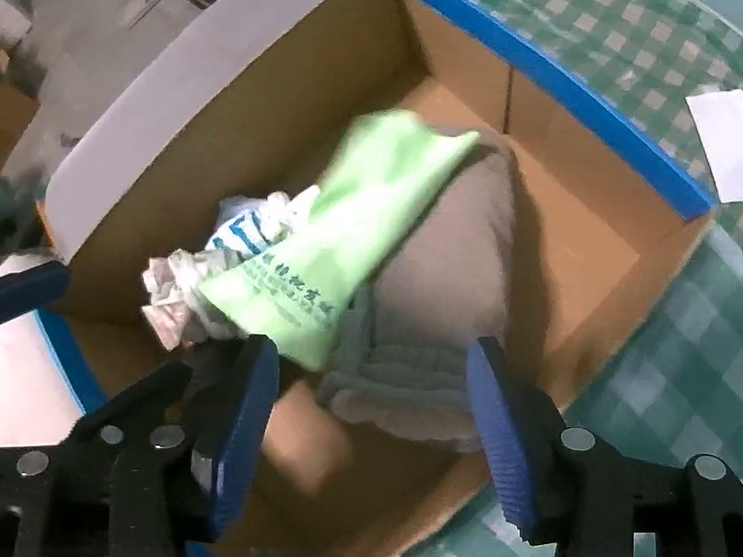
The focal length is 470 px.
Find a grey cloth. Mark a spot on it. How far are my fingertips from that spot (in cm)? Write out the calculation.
Where the fingertips would meet: pixel (375, 359), depth ≈ 12.9 cm
Grey cloth: pixel (408, 327), depth ≈ 20.4 cm
Forward = object depth - fingertip depth = 20.4 - 12.9 = 7.5 cm
Right of the fingertips ≈ 1.5 cm
Down from the fingertips ≈ 0.6 cm
Straight-line distance = √(forward² + right² + down²) = √(7.5² + 1.5² + 0.6²) = 7.7 cm
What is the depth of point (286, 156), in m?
0.32
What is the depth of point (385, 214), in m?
0.25
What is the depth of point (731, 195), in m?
0.55
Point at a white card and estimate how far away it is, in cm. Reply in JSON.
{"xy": [725, 123], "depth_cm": 57.0}
